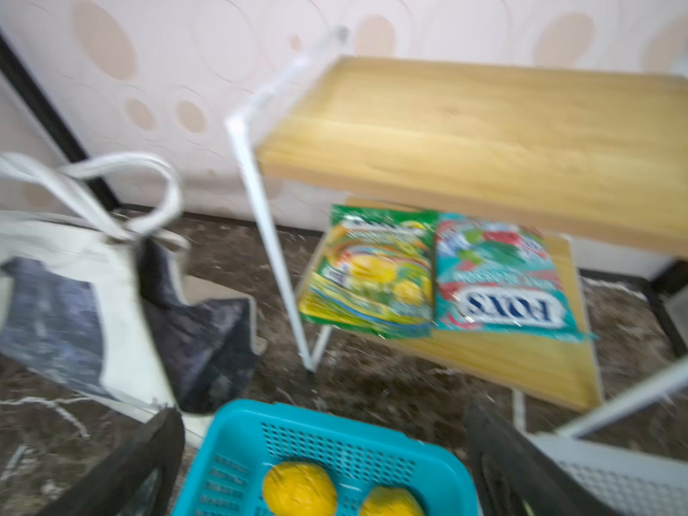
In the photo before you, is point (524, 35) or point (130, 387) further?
point (524, 35)

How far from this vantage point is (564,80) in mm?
256

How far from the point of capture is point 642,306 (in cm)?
51.0

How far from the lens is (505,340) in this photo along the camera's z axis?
293mm

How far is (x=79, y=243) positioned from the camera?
265 millimetres

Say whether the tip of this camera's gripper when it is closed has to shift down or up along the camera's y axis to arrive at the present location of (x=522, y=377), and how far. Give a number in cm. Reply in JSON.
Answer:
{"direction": "down", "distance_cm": 5.1}

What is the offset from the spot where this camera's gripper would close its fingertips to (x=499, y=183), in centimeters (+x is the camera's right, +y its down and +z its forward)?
(9.4, -8.9, 7.3)

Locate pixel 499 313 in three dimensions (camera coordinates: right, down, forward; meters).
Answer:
(0.148, 0.050, 0.289)

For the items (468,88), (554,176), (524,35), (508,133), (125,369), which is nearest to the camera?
(554,176)

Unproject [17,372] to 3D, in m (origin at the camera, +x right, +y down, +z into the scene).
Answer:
(-0.528, 0.173, 0.428)

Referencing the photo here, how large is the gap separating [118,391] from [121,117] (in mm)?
525

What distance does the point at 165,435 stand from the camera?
81 mm

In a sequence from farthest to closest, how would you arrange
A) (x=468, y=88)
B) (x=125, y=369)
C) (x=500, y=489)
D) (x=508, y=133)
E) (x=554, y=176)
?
(x=125, y=369)
(x=468, y=88)
(x=508, y=133)
(x=554, y=176)
(x=500, y=489)

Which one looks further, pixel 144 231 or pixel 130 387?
pixel 130 387

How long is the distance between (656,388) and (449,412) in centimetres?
24.0

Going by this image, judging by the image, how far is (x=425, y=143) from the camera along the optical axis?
7.68 inches

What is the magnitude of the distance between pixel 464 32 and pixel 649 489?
49.4 cm

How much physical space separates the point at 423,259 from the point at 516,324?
3.98 inches

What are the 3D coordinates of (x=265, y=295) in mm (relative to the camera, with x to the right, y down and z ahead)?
(-146, 65, 524)

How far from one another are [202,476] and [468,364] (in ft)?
0.898

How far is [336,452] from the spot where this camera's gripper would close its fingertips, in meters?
0.267

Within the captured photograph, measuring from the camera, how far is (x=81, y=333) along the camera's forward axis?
11.22 inches

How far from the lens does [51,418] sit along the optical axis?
15.30 inches

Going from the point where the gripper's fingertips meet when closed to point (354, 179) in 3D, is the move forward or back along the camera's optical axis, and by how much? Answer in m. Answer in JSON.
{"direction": "forward", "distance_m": 0.082}

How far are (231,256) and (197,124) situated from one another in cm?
24.6

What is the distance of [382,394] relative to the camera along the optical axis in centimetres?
41.8
